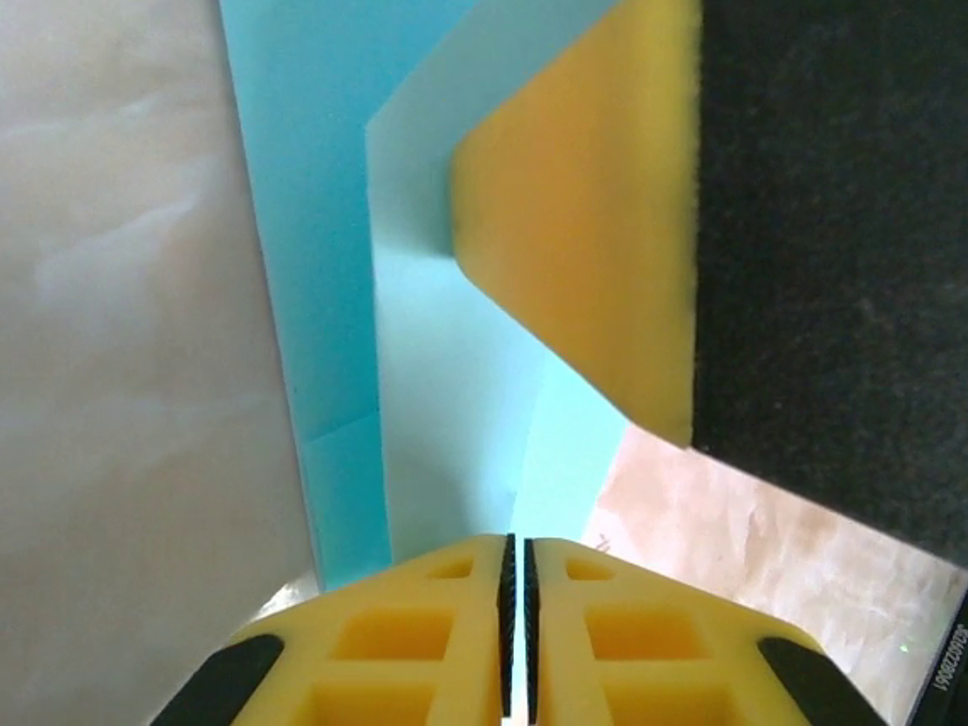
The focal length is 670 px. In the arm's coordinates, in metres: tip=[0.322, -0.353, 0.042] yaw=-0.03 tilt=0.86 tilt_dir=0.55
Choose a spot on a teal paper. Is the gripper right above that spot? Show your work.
Teal paper: pixel (336, 0)
Going straight down, the gripper lands at: (415, 525)
Error right in the image ≈ -0.016 m
Error up in the image ≈ 0.082 m
Image right, in the arm's axes = (cos(yaw), sin(yaw)) = (cos(-0.03), sin(-0.03)) = (1.000, -0.030)
Image up, in the arm's axes = (-sin(yaw), cos(yaw)) = (0.030, 1.000)
Move = error right × image right + error up × image up = -0.016 × (1.000, -0.030) + 0.082 × (0.030, 1.000) = (-0.014, 0.082) m
New position = tip + move = (0.322, -0.353) + (-0.014, 0.082) = (0.308, -0.271) m
Length of the move = √((-0.014)² + 0.082²) = 0.083 m
Lined up (within 0.02 m)? 0.083 ≥ 0.02, so no
